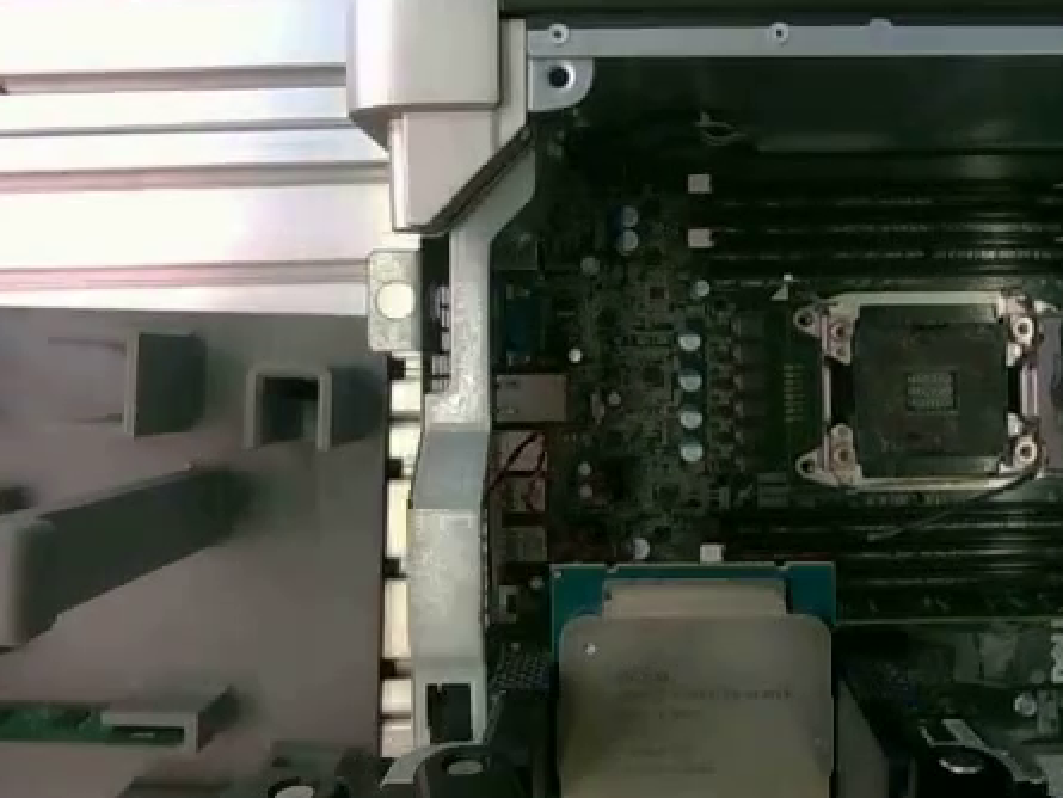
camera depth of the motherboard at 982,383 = 0.362 metres.
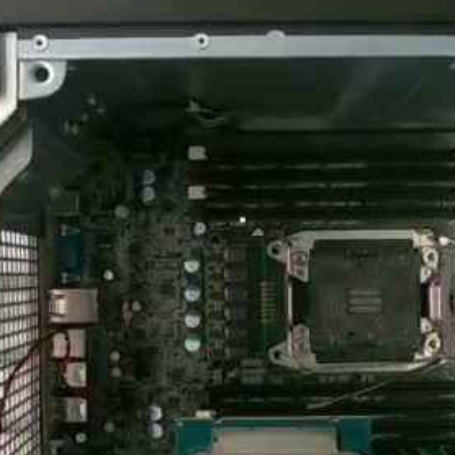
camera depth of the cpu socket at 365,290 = 0.349 metres.
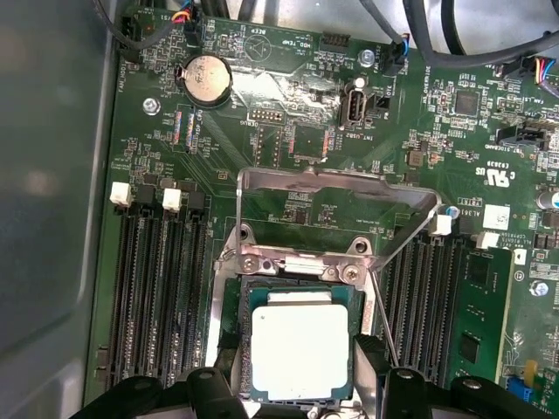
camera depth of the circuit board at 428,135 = 0.166 metres.
